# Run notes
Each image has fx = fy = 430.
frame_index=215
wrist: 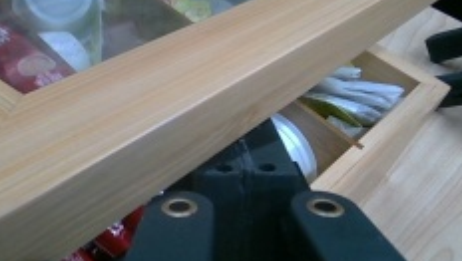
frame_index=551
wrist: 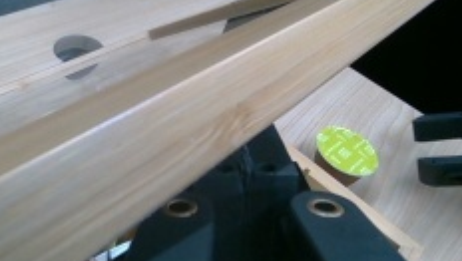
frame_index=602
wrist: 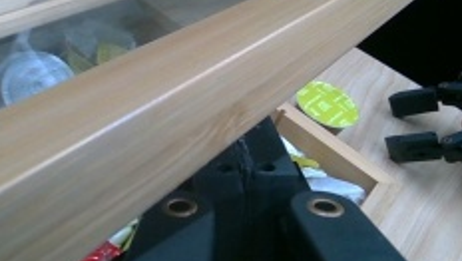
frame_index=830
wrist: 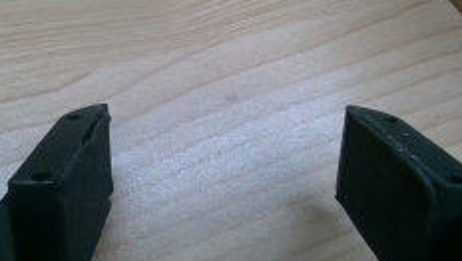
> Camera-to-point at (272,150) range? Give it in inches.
It's 4.7 inches away.
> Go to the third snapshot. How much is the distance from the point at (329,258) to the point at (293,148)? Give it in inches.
It comes to 8.1 inches.
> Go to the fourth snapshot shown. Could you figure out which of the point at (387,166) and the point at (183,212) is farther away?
Looks like the point at (183,212).
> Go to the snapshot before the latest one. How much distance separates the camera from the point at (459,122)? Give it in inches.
Close to 18.0 inches.
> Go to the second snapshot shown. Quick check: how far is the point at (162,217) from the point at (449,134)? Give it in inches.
Around 15.2 inches.
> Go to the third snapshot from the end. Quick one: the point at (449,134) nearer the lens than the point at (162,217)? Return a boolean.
false
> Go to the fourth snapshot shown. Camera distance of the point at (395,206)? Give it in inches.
Maybe 3.1 inches.
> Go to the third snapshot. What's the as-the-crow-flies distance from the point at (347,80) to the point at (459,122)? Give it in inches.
My estimate is 4.6 inches.
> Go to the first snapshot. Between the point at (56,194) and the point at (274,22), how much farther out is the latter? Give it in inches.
The point at (274,22) is farther by 1.7 inches.
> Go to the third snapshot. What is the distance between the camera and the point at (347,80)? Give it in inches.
Looks like 18.0 inches.
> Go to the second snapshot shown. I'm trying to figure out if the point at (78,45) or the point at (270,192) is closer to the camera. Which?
Going with the point at (270,192).
